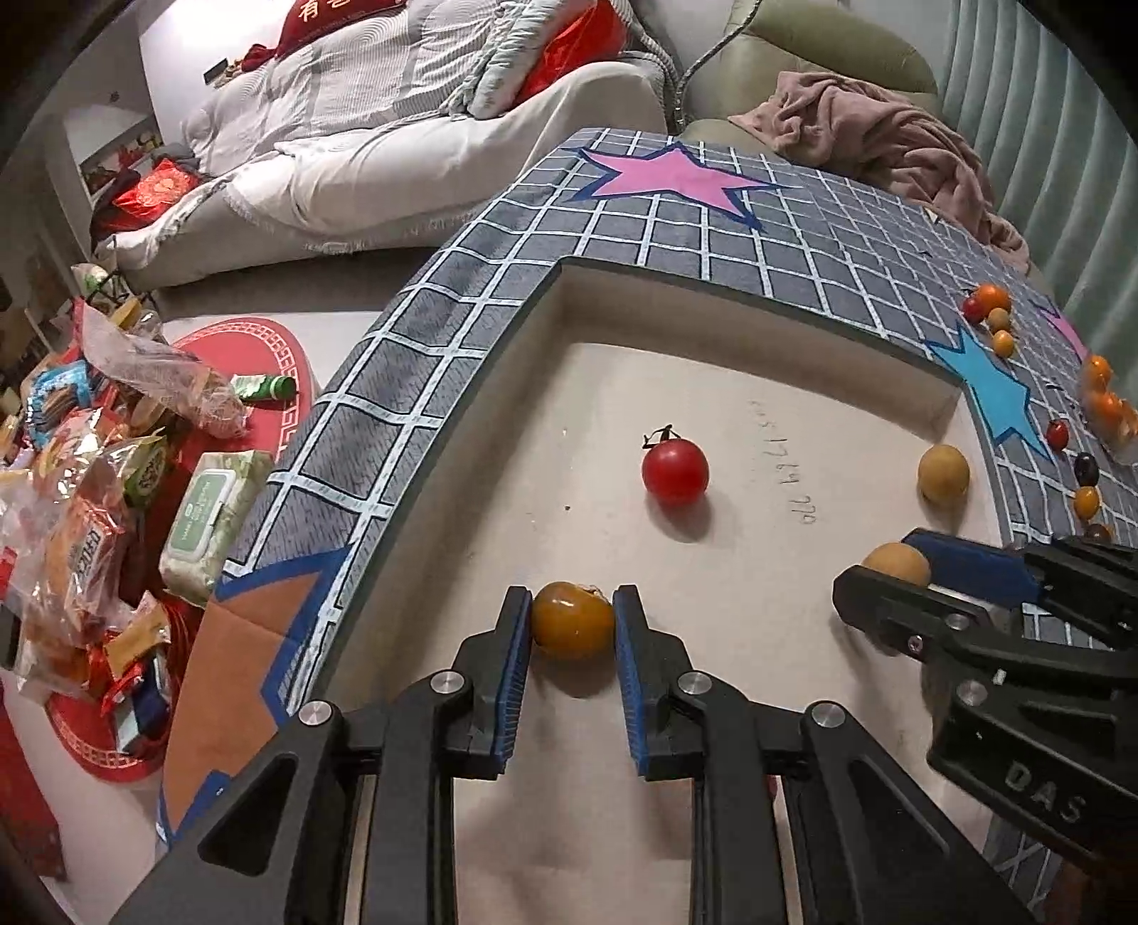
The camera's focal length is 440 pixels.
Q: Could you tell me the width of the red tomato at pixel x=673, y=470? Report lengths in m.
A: 0.022 m
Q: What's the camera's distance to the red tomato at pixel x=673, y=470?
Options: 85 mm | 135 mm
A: 135 mm
